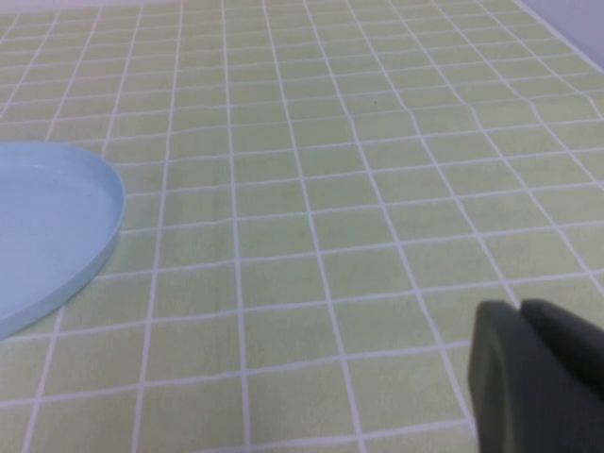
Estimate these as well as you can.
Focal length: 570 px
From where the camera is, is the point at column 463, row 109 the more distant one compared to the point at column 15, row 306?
Yes.

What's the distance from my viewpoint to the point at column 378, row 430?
Roughly 257 millimeters.

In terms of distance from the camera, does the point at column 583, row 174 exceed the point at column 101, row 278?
Yes.

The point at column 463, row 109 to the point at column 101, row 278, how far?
Roughly 317 millimeters.

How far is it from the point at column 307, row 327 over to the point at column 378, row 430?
Roughly 68 millimeters.

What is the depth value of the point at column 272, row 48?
Roughly 579 millimeters.

